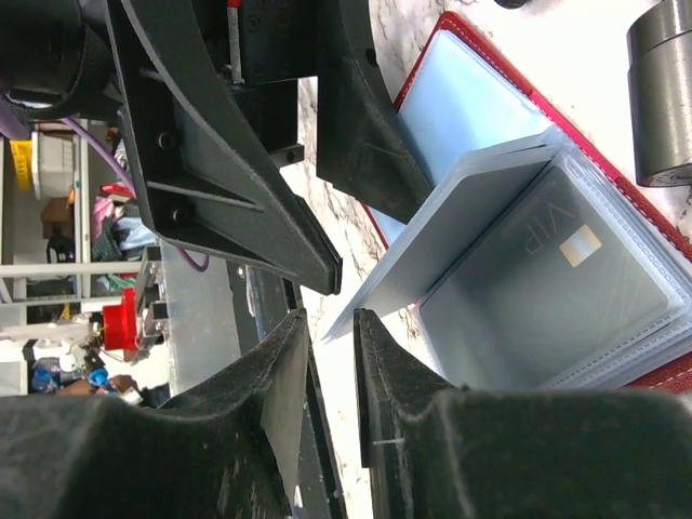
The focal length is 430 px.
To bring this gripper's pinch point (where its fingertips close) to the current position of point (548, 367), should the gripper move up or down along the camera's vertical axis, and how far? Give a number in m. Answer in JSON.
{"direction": "down", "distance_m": 0.018}

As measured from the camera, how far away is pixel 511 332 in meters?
0.164

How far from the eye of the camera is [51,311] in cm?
217.6

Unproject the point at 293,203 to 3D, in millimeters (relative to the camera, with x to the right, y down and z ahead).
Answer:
(-18, -19, 140)

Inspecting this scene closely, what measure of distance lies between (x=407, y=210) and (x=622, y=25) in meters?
0.099

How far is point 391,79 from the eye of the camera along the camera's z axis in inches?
8.66

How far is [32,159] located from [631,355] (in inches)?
98.36

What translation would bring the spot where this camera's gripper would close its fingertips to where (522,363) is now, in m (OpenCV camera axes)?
(0.072, 0.019, 0.011)

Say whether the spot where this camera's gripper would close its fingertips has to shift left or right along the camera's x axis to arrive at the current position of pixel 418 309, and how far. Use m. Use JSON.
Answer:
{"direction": "right", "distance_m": 0.040}

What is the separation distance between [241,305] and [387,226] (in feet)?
0.828

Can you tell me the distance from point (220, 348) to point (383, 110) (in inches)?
15.68

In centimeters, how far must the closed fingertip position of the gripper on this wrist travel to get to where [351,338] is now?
11.7

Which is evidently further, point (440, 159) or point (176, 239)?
point (440, 159)

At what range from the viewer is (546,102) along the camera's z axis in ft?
0.486

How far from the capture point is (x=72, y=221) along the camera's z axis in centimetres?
213.5

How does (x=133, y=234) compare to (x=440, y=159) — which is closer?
(x=440, y=159)

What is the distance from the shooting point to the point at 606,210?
0.133m

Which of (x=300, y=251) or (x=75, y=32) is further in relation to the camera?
(x=75, y=32)

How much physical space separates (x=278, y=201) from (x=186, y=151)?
4.9cm

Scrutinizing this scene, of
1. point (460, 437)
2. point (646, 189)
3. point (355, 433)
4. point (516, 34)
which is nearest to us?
point (460, 437)

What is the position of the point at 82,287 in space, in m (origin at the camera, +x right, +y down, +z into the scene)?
(-1.329, 0.122, 2.091)

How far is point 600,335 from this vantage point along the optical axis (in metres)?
0.136

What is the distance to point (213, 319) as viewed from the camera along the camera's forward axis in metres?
0.522

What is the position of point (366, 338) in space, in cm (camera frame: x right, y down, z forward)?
(0.4, 2.0, 11.1)

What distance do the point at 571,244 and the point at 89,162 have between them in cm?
249.7

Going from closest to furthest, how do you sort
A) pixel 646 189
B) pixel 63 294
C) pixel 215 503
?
1. pixel 215 503
2. pixel 646 189
3. pixel 63 294

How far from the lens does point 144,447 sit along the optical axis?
0.042m
